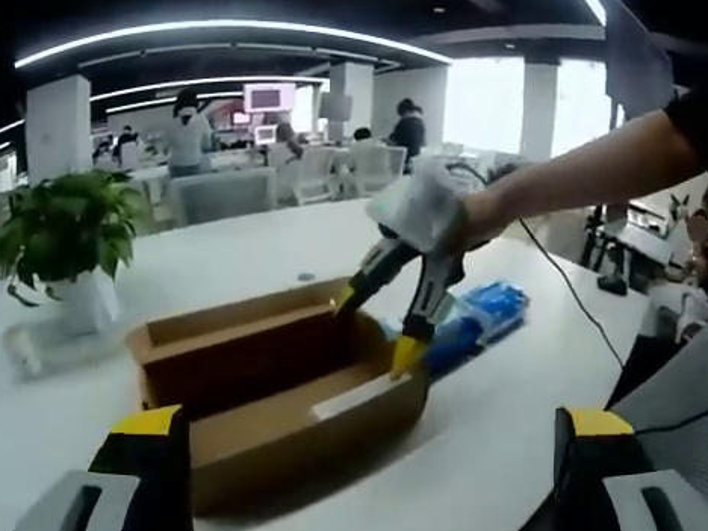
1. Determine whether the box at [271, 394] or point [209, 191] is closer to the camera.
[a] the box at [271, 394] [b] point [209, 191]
a
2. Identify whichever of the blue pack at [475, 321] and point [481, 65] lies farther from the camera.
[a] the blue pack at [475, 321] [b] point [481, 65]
b
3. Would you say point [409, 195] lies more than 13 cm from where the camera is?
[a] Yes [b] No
a
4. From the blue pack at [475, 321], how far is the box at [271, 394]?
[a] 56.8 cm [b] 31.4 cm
b
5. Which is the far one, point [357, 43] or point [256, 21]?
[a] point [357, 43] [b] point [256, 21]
a
